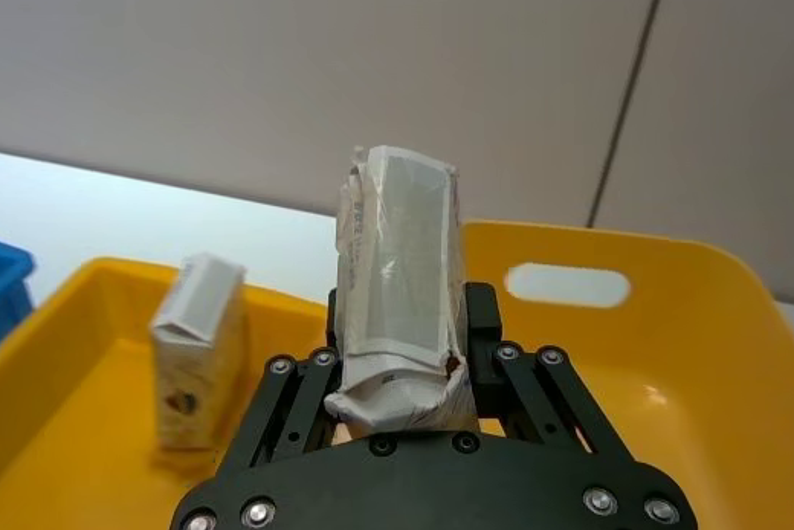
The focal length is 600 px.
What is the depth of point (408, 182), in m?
0.14
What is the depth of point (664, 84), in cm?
42.6
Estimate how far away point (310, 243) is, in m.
0.54
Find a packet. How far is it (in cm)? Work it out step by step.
Location: (399, 266)
Endpoints: (387, 146), (401, 427)
Apparent size = sqrt((401 - 387)**2 + (427 - 146)**2) = 281 px
Real size ~ 6.2 cm
Depth = focal length * real size / apparent size = 600 * 6.2 / 281 = 13.2 cm
